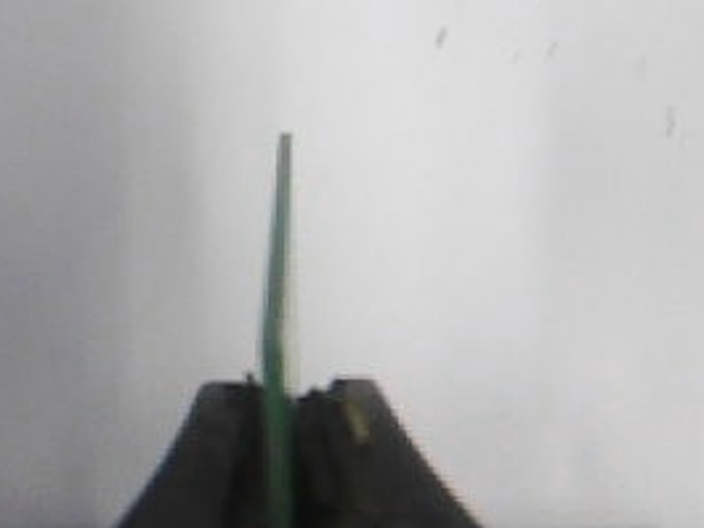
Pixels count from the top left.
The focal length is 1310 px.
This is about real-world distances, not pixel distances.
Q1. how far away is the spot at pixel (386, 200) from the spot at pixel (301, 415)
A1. Measured point to point, the spot at pixel (301, 415) and the spot at pixel (386, 200) are 15.1 cm apart.

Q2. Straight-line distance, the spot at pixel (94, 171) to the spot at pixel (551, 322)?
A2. The distance of the spot at pixel (94, 171) from the spot at pixel (551, 322) is about 9.8 cm.

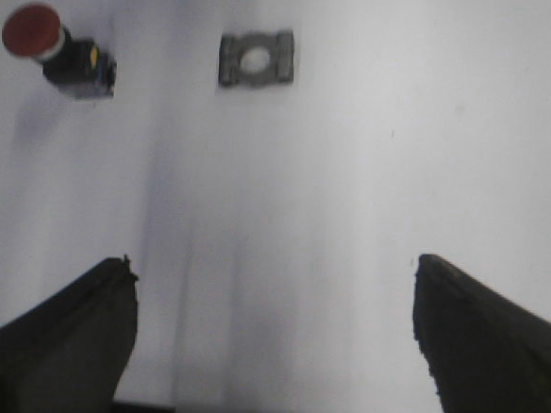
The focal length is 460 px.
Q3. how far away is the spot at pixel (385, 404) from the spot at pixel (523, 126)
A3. Measured point to point, the spot at pixel (523, 126) and the spot at pixel (385, 404) are 18.3 cm apart.

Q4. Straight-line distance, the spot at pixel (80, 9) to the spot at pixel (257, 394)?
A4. The distance of the spot at pixel (80, 9) from the spot at pixel (257, 394) is about 31.5 cm.

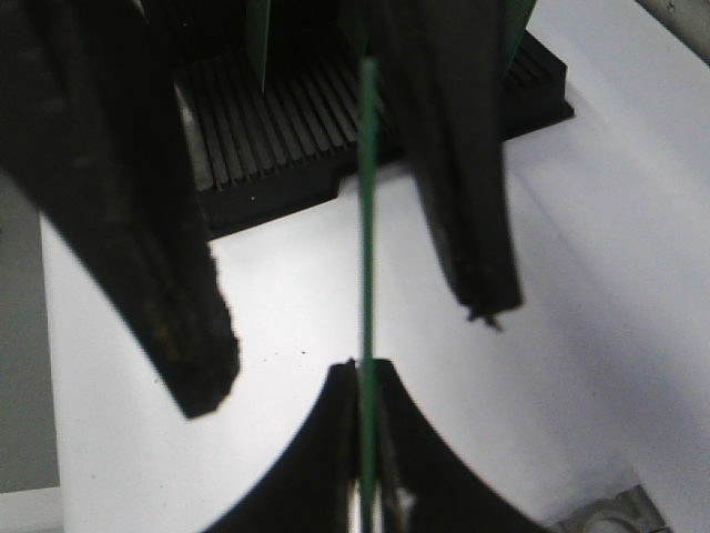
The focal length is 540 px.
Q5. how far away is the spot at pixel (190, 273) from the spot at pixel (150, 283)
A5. Measured point to point, the spot at pixel (150, 283) and the spot at pixel (190, 273) are 1.2 cm apart.

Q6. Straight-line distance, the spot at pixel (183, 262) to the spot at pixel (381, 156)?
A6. The distance of the spot at pixel (183, 262) from the spot at pixel (381, 156) is about 28.0 cm.

